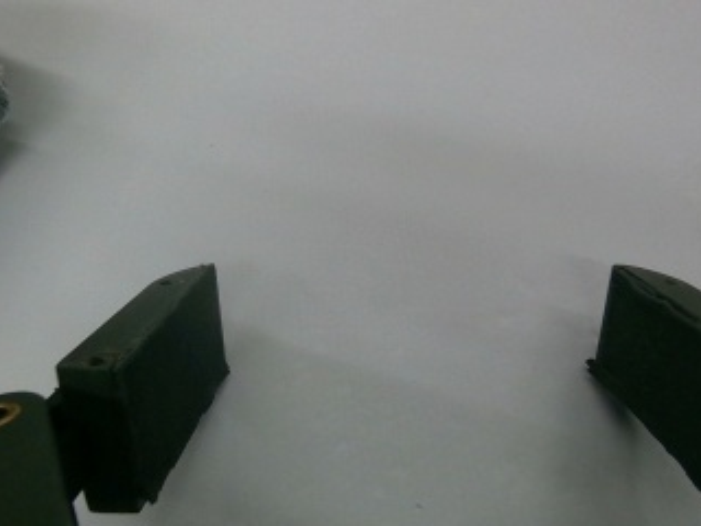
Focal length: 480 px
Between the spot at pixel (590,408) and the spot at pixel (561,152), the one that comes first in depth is the spot at pixel (590,408).
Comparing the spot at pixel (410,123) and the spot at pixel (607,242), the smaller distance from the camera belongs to the spot at pixel (607,242).
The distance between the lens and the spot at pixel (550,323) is 117 millimeters.
